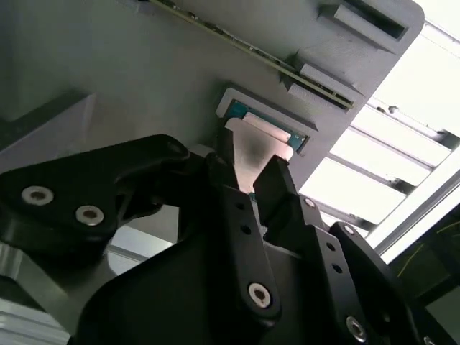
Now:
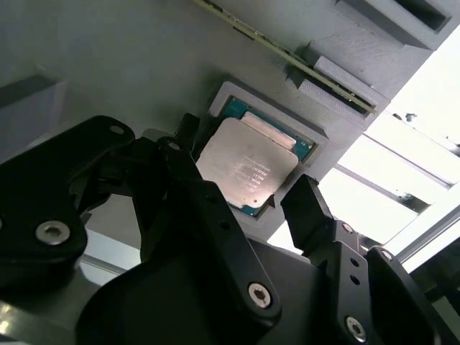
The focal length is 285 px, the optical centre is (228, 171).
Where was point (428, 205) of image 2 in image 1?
[415, 187]
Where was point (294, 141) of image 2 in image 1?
[289, 135]
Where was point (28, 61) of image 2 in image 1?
[63, 79]
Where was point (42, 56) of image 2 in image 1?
[75, 74]
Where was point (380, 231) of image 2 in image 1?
[373, 213]
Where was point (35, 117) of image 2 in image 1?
[72, 125]
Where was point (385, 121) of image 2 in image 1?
[368, 113]
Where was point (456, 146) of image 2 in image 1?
[436, 133]
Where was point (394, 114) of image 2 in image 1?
[377, 107]
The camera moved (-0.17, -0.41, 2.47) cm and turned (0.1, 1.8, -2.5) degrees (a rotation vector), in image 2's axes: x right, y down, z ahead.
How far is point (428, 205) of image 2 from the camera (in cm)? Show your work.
Same point in image 1: (415, 187)
Lens distortion: small
With the camera's turn undone = (415, 187) rotated by (-0.1, -1.8, 2.5) degrees = (402, 195)
Disparity in x = 402 − 428 = -26 px
Pixels from centre = 402 − 228 = 174 px
Depth = (focal length × move right − pixels from centre × move ahead) / disparity = (285 × (-0.17) − 174 × 2.47) / (-26) = (-48.45 − 429.78) / (-26) = -478.23 / (-26) = 18.4 cm
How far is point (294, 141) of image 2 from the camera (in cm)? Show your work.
Same point in image 1: (289, 135)
Lens distortion: small
With the camera's turn undone = (289, 135) rotated by (-0.1, -1.8, 2.5) degrees = (281, 138)
Disparity in x = 281 − 294 = -13 px
Pixels from centre = 281 − 228 = 53 px
Depth = (focal length × move right − pixels from centre × move ahead) / disparity = (285 × (-0.17) − 53 × 2.47) / (-13) = (-48.45 − 130.91) / (-13) = -179.36 / (-13) = 13.8 cm
